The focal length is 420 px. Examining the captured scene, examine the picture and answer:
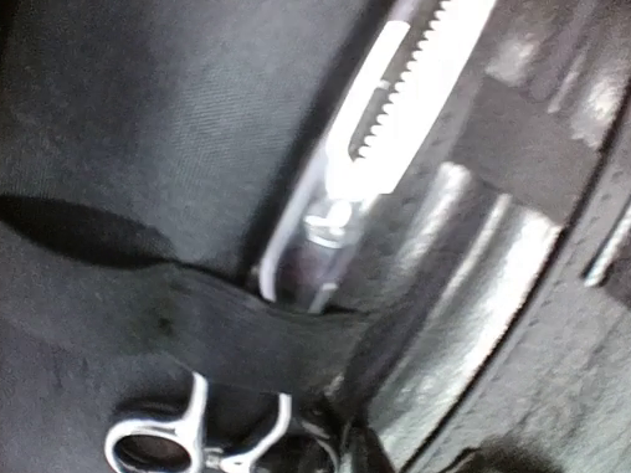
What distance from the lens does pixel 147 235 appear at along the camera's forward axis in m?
0.067

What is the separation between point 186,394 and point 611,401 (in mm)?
97

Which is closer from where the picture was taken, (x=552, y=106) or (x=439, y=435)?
(x=552, y=106)

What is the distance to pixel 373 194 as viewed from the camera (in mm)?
63

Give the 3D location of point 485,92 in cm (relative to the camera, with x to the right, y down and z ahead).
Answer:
(2.8, -2.4, 6.3)

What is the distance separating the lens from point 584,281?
7.3 centimetres

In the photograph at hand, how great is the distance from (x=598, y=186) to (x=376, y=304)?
5.0cm

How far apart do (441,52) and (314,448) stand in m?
0.082

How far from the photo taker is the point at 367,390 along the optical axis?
0.084m

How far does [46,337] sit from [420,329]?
0.072m

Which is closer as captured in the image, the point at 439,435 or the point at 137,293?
the point at 137,293

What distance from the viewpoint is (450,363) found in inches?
3.24

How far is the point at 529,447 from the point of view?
85 millimetres

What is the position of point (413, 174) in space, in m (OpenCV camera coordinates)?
(0.016, -0.010, 0.067)

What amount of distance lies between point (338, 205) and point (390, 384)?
4.3 centimetres

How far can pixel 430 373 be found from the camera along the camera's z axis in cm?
8.3

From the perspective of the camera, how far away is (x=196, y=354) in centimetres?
6.9

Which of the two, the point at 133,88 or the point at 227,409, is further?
the point at 227,409

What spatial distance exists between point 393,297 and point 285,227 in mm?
26

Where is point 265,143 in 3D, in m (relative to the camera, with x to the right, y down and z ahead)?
(-0.008, -0.014, 0.062)

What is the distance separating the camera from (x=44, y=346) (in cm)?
7.3
